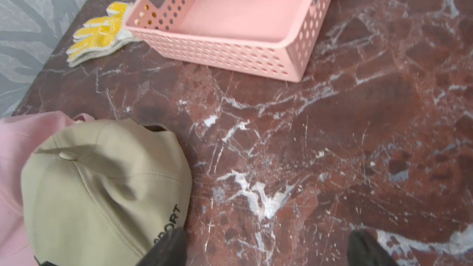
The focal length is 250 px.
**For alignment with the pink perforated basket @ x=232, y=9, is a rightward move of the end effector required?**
no

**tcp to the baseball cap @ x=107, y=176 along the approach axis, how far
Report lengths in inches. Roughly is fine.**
5in more.

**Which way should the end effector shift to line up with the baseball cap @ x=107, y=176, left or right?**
Left, that's it.

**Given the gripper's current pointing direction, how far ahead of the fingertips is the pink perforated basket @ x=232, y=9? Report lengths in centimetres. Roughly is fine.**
The pink perforated basket @ x=232, y=9: 39cm.

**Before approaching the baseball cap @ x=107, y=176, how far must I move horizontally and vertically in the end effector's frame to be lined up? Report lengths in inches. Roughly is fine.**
You'd move 6in to the left and 4in down.

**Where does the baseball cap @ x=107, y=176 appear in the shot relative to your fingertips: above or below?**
In the shot, the baseball cap @ x=107, y=176 is above the fingertips.

